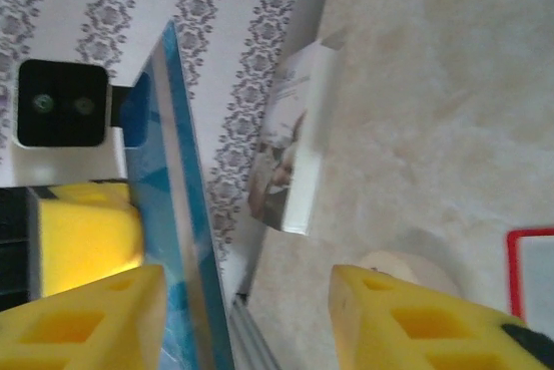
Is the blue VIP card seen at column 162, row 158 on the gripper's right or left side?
left
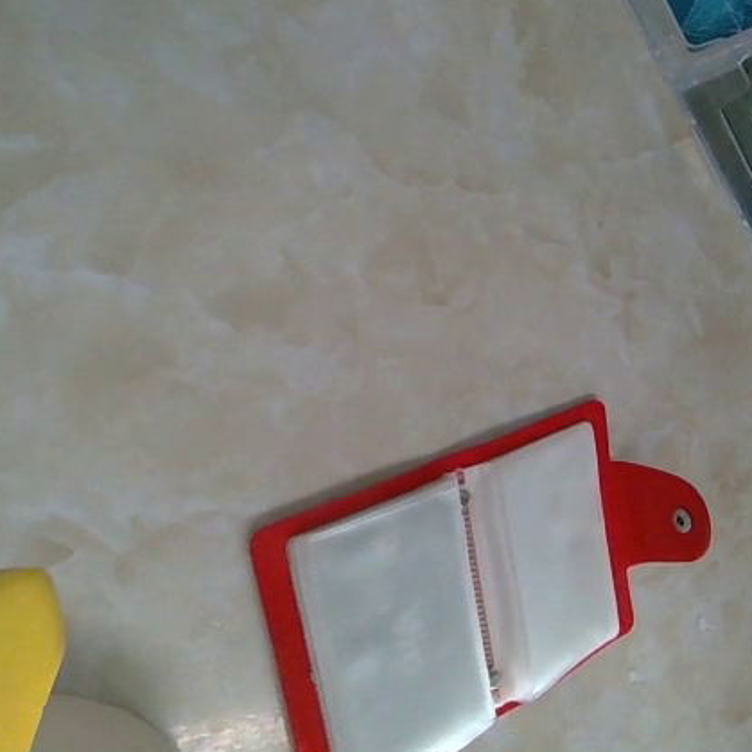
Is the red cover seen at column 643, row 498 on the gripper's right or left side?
right
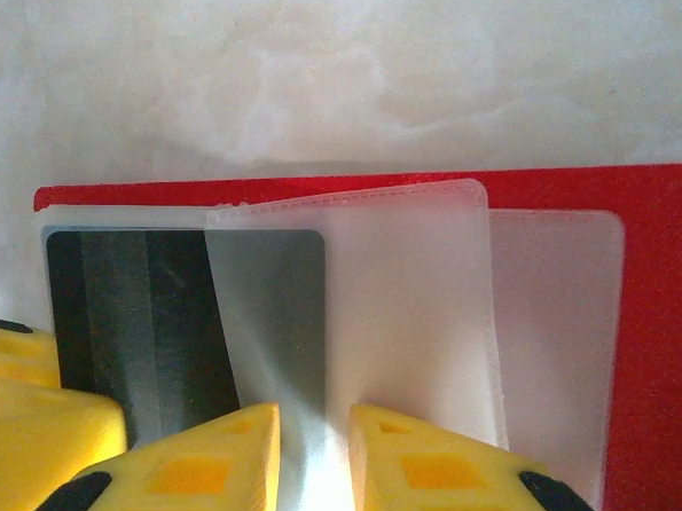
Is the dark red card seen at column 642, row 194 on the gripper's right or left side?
right
